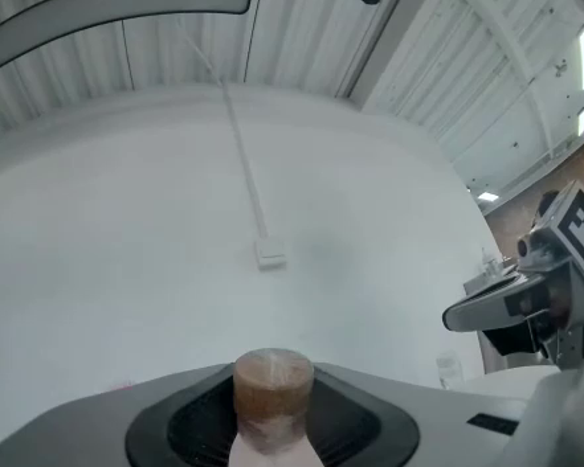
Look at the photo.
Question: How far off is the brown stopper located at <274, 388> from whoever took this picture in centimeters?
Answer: Roughly 6.7 centimetres

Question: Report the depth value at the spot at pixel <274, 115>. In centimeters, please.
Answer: Roughly 106.7 centimetres

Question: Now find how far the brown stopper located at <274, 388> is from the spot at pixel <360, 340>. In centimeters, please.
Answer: Roughly 62.8 centimetres

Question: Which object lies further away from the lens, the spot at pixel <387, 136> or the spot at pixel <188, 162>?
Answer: The spot at pixel <387, 136>

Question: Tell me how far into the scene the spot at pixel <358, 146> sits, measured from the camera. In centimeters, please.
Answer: Roughly 115.9 centimetres

